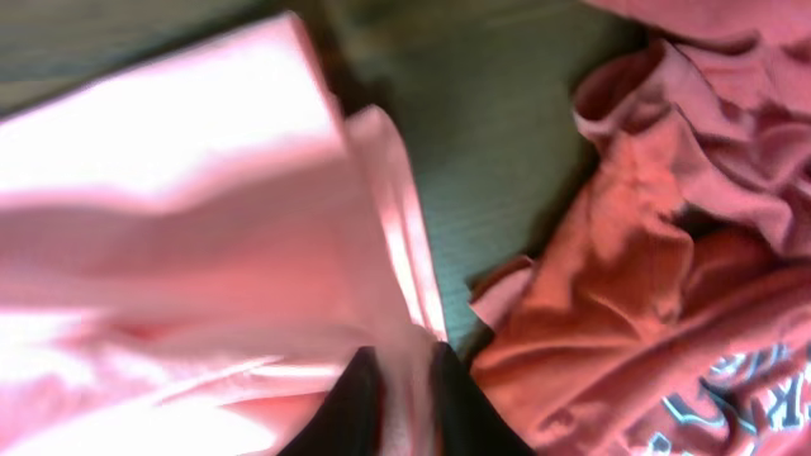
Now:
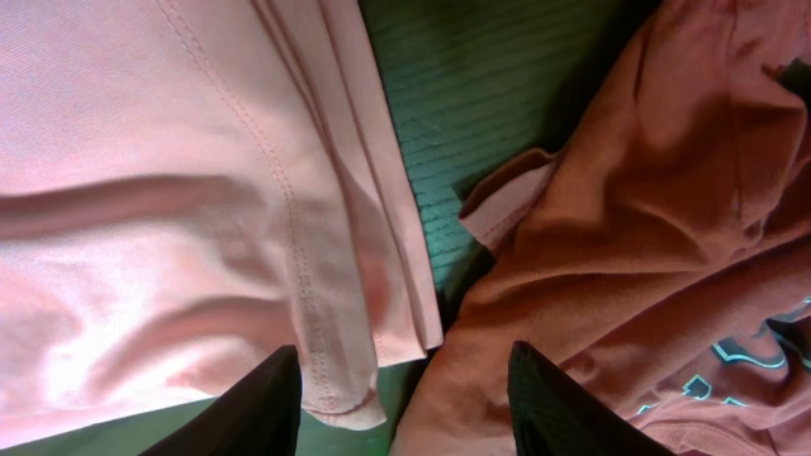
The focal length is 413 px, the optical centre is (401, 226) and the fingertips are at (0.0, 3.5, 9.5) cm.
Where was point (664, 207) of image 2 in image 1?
[610, 299]
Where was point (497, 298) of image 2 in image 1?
[496, 364]
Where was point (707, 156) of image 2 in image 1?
[635, 267]
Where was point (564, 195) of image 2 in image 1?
[543, 289]
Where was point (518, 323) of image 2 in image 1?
[513, 384]
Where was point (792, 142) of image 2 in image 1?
[682, 261]
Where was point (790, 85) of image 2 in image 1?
[679, 224]
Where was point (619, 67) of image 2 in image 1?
[574, 208]
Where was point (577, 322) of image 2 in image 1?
[556, 384]
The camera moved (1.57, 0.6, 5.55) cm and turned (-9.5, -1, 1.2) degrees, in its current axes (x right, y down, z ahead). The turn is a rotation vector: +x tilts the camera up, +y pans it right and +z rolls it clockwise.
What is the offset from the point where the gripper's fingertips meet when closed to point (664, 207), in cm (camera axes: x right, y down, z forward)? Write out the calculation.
Match in image 1: (610, 299)
Lens distortion: small
Corrected for the turn = (610, 299) rotated by (9.5, 1, -1.2) degrees = (617, 226)
Shift in x = 617 - 664 = -47 px
Pixels from centre = 617 - 401 = 216 px
Depth = (focal length × move right - pixels from centre × move ahead) / shift = (413 × 1.57 - 216 × 5.55) / (-47) = (648.41 - 1198.8) / (-47) = -550.39 / (-47) = 11.7 cm
Right of the camera = (x - centre x) × depth / focal length = (664 - 401) × 11.7 / 413 = 7.5 cm
Down from the camera = (y - centre y) × depth / focal length = (207 - 226) × 11.7 / 413 = -0.5 cm
From the fingertips = (right, down, depth) - fingertips = (7.5, -0.5, 11.7) - (0.0, 3.5, 9.5) = (7.5, -4.0, 2.2) cm
Between the fingers? no
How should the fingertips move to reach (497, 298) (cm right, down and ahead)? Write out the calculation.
Match in image 1: (496, 364)
Lens distortion: small
Corrected for the turn = (496, 364) rotated by (9.5, 1, -1.2) degrees = (502, 290)
Shift in y = 290 - 298 = -8 px, too small to triangulate
Estimated depth ≈ 14.6 cm
Right of the camera = (x - centre x) × depth / focal length = (497 - 401) × 14.6 / 413 = 3.4 cm
Down from the camera = (y - centre y) × depth / focal length = (298 - 226) × 14.6 / 413 = 2.5 cm
From the fingertips = (right, down, depth) - fingertips = (3.4, 2.5, 14.6) - (0.0, 3.5, 9.5) = (3.4, -1.0, 5.1) cm
Between the fingers? no
